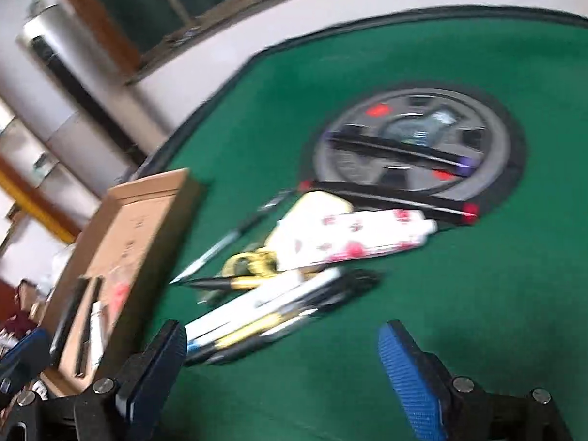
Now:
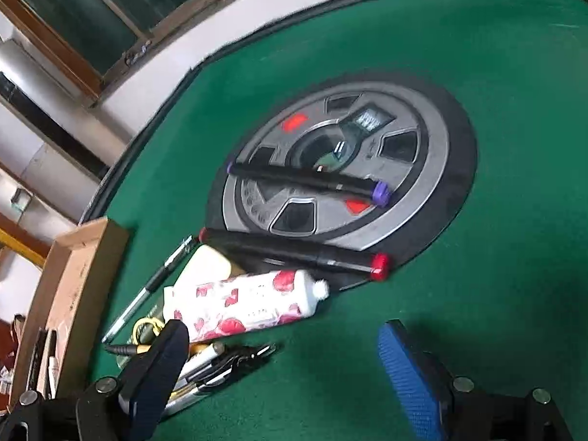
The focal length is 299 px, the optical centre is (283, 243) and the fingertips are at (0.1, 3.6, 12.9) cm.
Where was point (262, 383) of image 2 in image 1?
[374, 303]
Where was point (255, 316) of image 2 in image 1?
[379, 241]
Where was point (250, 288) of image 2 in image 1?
[373, 220]
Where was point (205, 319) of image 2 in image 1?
[331, 243]
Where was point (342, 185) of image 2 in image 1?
[434, 156]
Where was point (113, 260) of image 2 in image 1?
[184, 211]
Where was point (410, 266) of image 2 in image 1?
[487, 218]
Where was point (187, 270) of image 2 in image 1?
[296, 209]
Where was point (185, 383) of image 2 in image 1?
[292, 308]
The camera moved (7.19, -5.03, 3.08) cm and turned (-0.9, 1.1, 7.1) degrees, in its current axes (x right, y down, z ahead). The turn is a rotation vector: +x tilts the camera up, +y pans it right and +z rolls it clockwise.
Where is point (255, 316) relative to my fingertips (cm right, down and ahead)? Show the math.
In image 1: (379, 241)
Lens distortion: small
Corrected for the turn = (379, 241) rotated by (0.9, -1.1, -7.1) degrees = (372, 225)
Parallax in x = 372 − 255 = 117 px
Pixels from centre = 372 − 283 = 89 px
Depth = (focal length × move right − pixels from centre × move ahead) ÷ parallax = (299 × 7.19 − 89 × 3.08) ÷ 117 = (2149.81 − 274.12) ÷ 117 = 1875.69 ÷ 117 = 16.0 cm
Right of the camera = (x − centre x) × depth ÷ focal length = (255 − 283) × 16.0 ÷ 299 = -1.5 cm
Down from the camera = (y − centre y) × depth ÷ focal length = (316 − 243) × 16.0 ÷ 299 = 3.9 cm
From the fingertips = (right, down, depth) − fingertips = (-1.5, 3.9, 16.0) − (0.1, 3.6, 12.9) = (-1.6, 0.3, 3.1) cm
If I closed now, would that point be between the fingertips? no
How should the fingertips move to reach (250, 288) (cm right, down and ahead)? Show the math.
In image 1: (373, 220)
Lens distortion: small
Corrected for the turn = (373, 220) rotated by (0.9, -1.1, -7.1) degrees = (363, 205)
Parallax in x = 363 − 250 = 113 px
Pixels from centre = 363 − 283 = 80 px
Depth = (focal length × move right − pixels from centre × move ahead) ÷ parallax = (299 × 7.19 − 80 × 3.08) ÷ 113 = (2149.81 − 246.4) ÷ 113 = 1903.41 ÷ 113 = 16.8 cm
Right of the camera = (x − centre x) × depth ÷ focal length = (250 − 283) × 16.8 ÷ 299 = -1.9 cm
Down from the camera = (y − centre y) × depth ÷ focal length = (288 − 243) × 16.8 ÷ 299 = 2.5 cm
From the fingertips = (right, down, depth) − fingertips = (-1.9, 2.5, 16.8) − (0.1, 3.6, 12.9) = (-2.0, -1.1, 3.9) cm
If I closed now, would that point be between the fingertips? no
